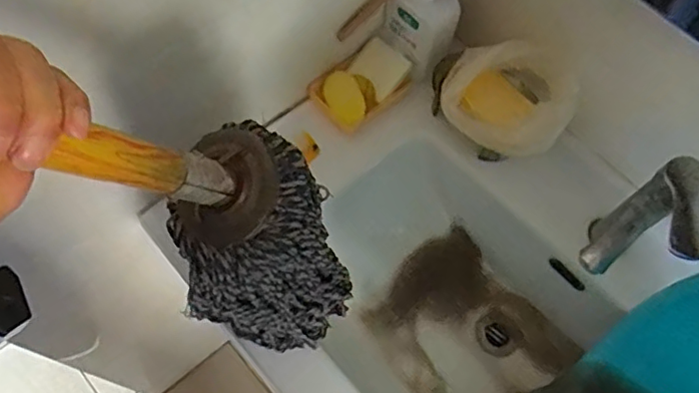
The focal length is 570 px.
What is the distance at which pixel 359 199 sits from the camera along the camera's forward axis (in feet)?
2.517

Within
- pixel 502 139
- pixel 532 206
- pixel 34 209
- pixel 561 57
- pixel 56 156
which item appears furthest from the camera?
pixel 532 206

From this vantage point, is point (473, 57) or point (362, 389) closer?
point (473, 57)

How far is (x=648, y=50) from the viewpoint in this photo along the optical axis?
0.706m

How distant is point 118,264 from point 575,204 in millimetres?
629

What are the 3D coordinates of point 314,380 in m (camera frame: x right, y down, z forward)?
(-0.048, 0.258, 0.796)

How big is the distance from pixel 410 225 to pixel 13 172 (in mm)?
610

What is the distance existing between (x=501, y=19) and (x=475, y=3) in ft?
0.129

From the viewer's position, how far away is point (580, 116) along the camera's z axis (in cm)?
76.2

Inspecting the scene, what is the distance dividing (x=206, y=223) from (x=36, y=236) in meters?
0.346

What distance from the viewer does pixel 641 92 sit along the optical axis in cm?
72.8

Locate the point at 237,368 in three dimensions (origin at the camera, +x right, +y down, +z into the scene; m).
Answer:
(-0.275, 0.423, 1.395)

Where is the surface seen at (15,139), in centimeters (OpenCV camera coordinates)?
(-13.3, -2.3, 22.5)

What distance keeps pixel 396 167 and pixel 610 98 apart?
0.294 metres

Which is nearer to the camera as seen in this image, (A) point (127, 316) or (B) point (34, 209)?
(B) point (34, 209)

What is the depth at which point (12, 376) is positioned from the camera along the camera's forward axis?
1.348 metres

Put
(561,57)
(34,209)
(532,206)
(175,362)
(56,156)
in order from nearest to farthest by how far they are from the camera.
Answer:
(56,156), (34,209), (561,57), (532,206), (175,362)

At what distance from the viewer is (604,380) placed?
66.4cm

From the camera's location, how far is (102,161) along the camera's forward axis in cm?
27.9

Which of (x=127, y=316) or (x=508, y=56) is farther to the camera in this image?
(x=127, y=316)

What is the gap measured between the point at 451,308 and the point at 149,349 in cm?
86.2

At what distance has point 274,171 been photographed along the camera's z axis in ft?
1.254

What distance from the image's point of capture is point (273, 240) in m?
0.391
